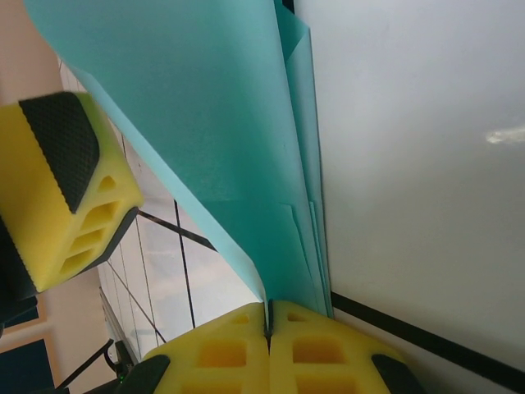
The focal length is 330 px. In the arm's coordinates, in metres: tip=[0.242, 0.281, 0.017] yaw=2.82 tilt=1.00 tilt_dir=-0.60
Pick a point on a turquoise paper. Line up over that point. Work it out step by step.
Turquoise paper: pixel (190, 77)
Spot straight below the gripper: (290, 311)
Error right in the image ≈ -0.005 m
Error up in the image ≈ 0.066 m
Image right, in the arm's axes = (cos(yaw), sin(yaw)) = (cos(2.82), sin(2.82)) = (-0.949, 0.316)
Image up, in the arm's axes = (-sin(yaw), cos(yaw)) = (-0.316, -0.949)
Move = error right * image right + error up * image up = -0.005 * (-0.949, 0.316) + 0.066 * (-0.316, -0.949) = (-0.016, -0.064) m
Goal = tip + move = (0.242, 0.281) + (-0.016, -0.064) = (0.226, 0.217) m
Distance to move = sqrt((-0.016)^2 + (-0.064)^2) = 0.066 m
Lined up already (within 0.02 m)? 0.066 >= 0.02, so no
